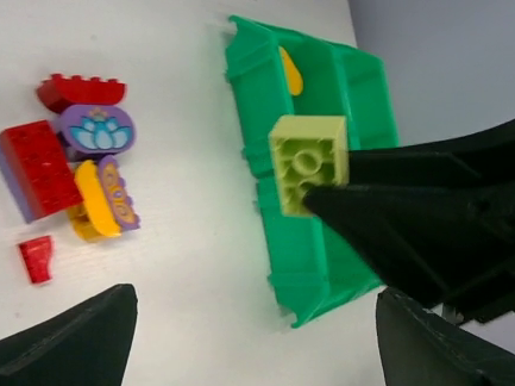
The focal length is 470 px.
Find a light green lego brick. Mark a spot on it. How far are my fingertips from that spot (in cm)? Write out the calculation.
Where the fingertips would meet: at (253, 296), depth: about 14.9 cm
Light green lego brick: at (307, 145), depth: about 20.4 cm
Forward = object depth - fingertip depth = 20.4 - 14.9 = 5.5 cm
Right of the fingertips: about 2.2 cm
Down from the fingertips: about -5.9 cm
Total distance = sqrt(forward^2 + right^2 + down^2) = sqrt(5.5^2 + 2.2^2 + (-5.9)^2) = 8.4 cm
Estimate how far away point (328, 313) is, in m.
0.61
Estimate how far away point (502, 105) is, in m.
0.69
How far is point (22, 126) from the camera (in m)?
0.31
